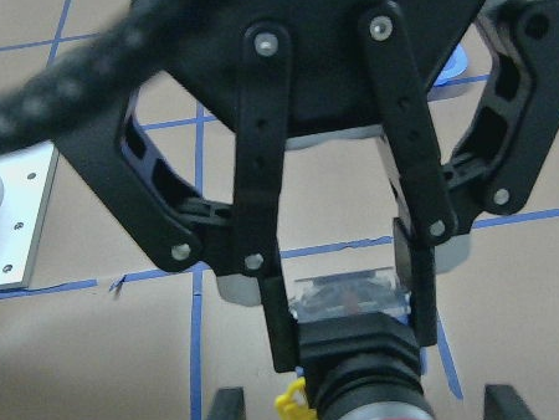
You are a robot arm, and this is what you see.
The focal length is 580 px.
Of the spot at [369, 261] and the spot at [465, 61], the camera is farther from the spot at [465, 61].
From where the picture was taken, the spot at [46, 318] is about 0.630 m away.
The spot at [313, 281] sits 0.182 m from the camera.
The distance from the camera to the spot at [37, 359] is 0.601 m.
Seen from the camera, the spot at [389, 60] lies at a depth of 0.134 m.
